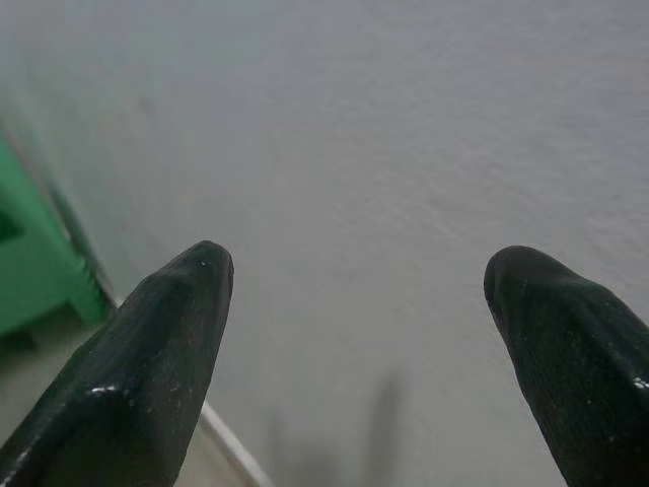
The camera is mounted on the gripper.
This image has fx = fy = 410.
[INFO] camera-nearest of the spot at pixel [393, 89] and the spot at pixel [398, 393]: spot at pixel [393, 89]
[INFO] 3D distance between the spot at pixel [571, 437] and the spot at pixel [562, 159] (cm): 8
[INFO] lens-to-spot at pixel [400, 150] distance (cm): 16
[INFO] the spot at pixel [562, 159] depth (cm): 12
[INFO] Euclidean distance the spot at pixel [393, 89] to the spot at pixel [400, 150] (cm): 2
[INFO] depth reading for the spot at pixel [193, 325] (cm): 7
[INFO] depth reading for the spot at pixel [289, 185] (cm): 22
